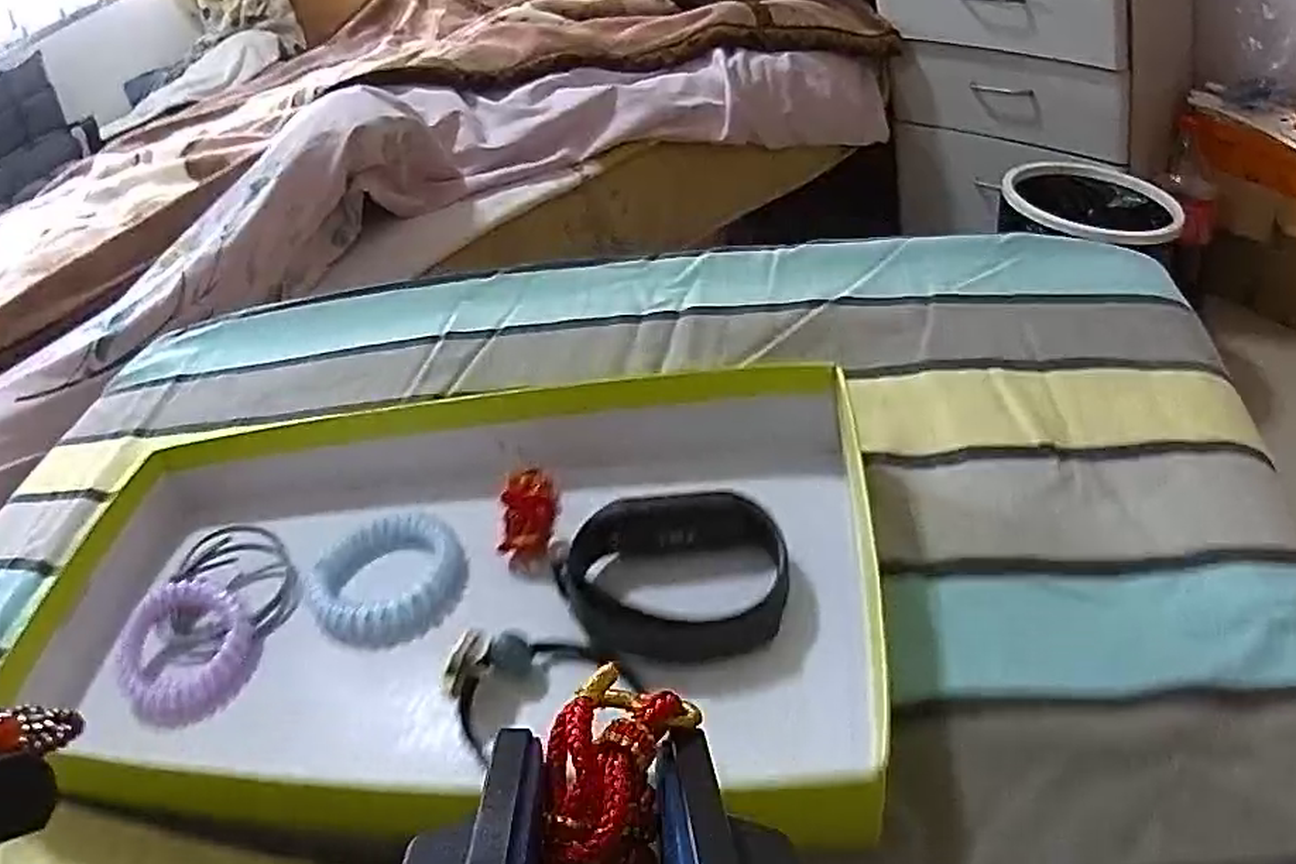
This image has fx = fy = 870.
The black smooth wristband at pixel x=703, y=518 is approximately 6.8 cm in width.
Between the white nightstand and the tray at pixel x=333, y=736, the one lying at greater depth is the white nightstand.
